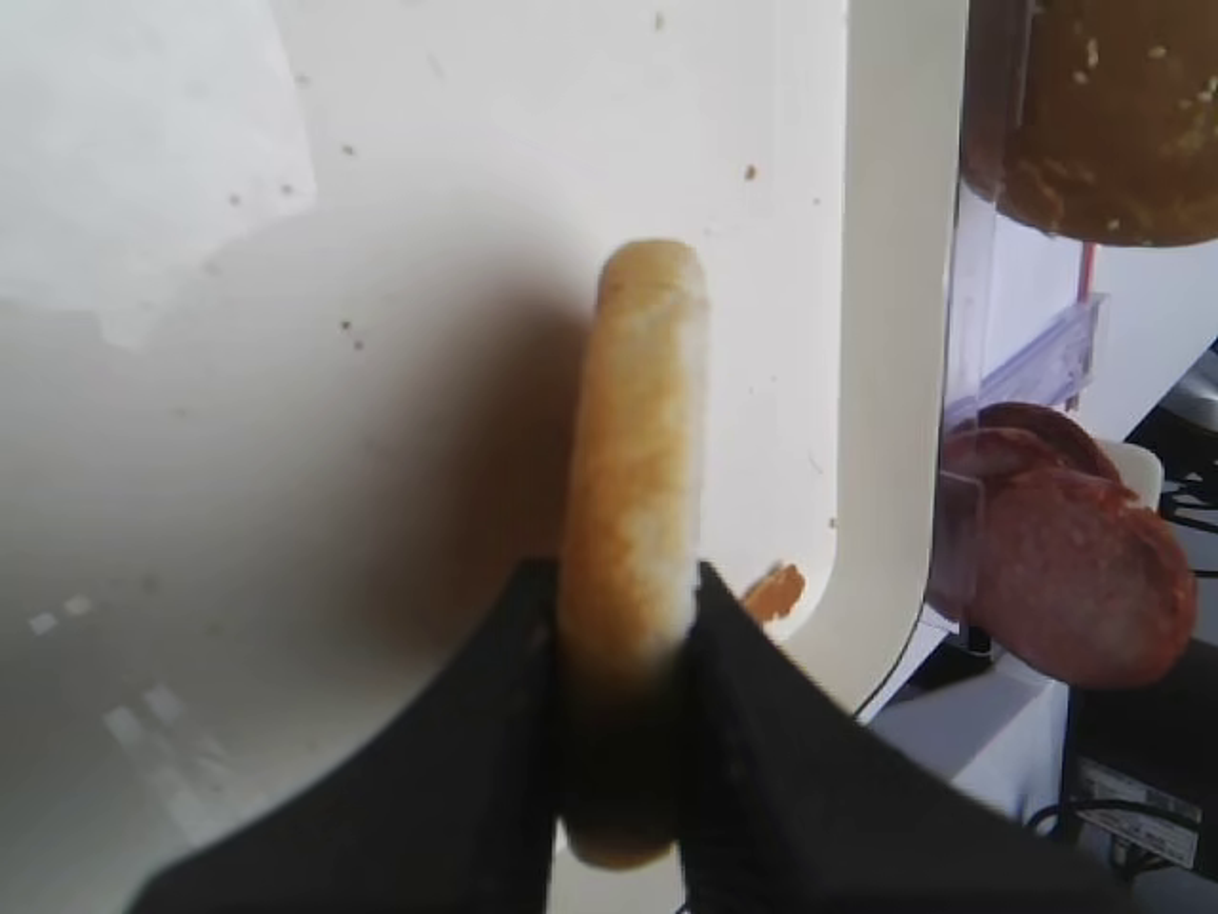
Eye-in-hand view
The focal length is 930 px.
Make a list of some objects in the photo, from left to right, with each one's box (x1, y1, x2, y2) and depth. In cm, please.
white tray: [0, 0, 963, 914]; 12.7 cm
clear plastic container: [927, 2, 1102, 619]; 36.5 cm
sliced sausage: [940, 428, 1066, 480]; 26.4 cm
sliced sausage: [967, 468, 1197, 687]; 24.5 cm
sliced sausage: [978, 402, 1121, 484]; 26.6 cm

